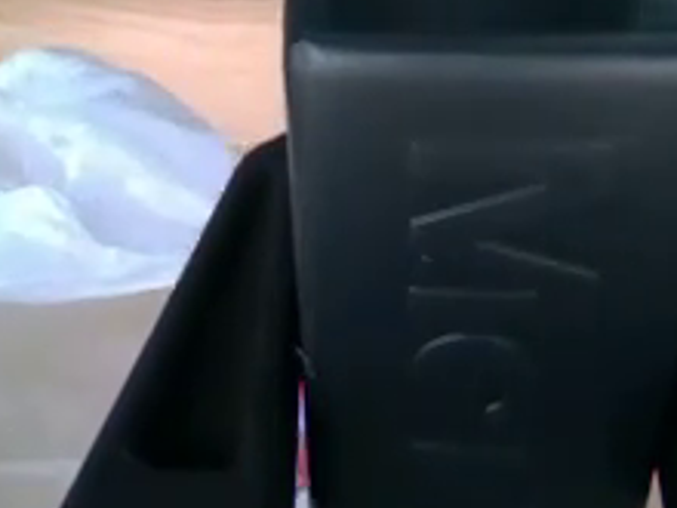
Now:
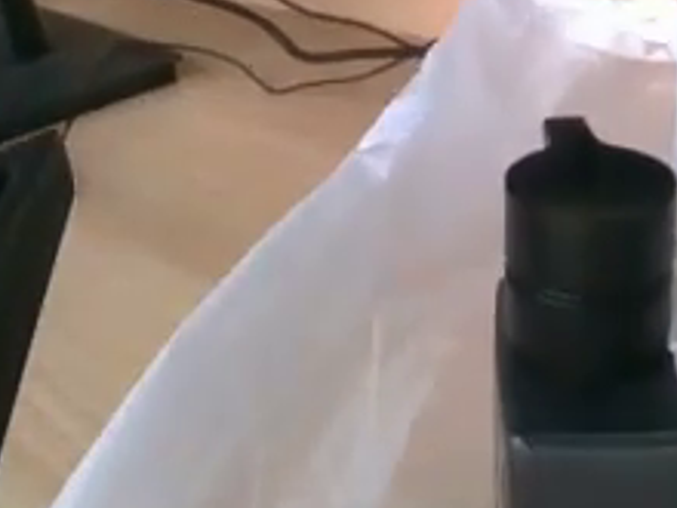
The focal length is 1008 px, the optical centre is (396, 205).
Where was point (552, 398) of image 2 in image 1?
moved
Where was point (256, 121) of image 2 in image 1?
out of view
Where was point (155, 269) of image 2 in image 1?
out of view
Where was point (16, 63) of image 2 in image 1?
out of view
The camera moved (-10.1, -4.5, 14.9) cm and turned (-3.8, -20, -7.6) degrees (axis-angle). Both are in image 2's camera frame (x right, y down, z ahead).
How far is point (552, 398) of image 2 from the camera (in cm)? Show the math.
Same point in image 1: it moved, so can't triangulate
Depth by eye ≈ 14.7 cm
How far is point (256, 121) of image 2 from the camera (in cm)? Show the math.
Same point in image 1: out of view, so can't triangulate
Depth by eye ≈ 56.9 cm
